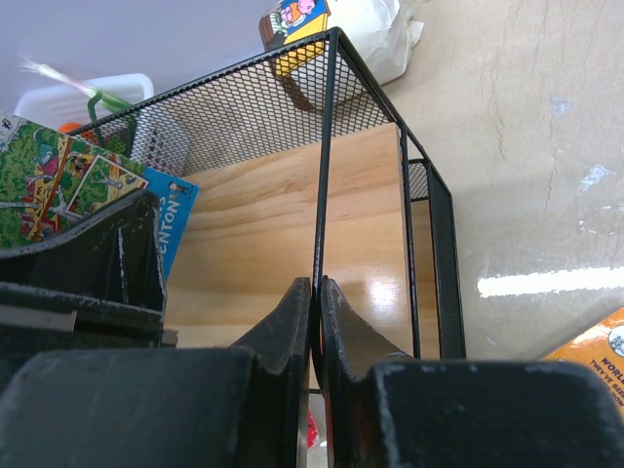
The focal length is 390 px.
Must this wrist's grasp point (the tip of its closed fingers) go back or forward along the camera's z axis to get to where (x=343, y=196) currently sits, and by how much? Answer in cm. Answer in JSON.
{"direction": "forward", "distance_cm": 8.0}

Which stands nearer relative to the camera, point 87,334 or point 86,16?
point 87,334

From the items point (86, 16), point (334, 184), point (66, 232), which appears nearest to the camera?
point (66, 232)

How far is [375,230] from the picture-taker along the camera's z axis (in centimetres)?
21.6

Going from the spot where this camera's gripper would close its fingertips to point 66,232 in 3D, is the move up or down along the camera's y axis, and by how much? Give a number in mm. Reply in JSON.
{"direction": "up", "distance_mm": 21}

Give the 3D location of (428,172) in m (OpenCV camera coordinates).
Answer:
(0.081, -0.050, 0.285)

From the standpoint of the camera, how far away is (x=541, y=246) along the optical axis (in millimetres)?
323

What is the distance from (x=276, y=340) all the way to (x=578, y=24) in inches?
16.16

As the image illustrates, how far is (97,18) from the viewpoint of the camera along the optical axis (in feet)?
1.481

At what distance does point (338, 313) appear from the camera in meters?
0.103

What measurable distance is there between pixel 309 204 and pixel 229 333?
0.101 metres

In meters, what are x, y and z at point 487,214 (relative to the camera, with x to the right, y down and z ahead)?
(0.152, -0.024, 0.348)

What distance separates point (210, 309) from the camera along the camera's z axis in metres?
0.266

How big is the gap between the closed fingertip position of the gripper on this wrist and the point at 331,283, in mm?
17

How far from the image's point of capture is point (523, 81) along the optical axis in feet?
1.157

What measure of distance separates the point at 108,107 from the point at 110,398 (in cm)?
56.9

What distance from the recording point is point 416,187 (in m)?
0.316

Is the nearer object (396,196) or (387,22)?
(396,196)

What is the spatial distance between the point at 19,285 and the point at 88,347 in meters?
0.039

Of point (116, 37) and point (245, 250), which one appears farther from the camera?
point (116, 37)

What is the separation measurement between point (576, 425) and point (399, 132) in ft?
0.691

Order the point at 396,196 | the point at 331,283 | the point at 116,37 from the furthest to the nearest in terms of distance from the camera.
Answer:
the point at 116,37 → the point at 396,196 → the point at 331,283

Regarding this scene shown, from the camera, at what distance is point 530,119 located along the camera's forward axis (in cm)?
34.4

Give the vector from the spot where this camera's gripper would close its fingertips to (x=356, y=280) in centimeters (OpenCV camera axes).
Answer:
(2.2, 0.5, 6.7)

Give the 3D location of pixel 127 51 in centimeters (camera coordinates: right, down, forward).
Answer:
(-25.7, -25.2, 50.6)

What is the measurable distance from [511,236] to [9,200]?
0.358 meters

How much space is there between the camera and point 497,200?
1.135ft
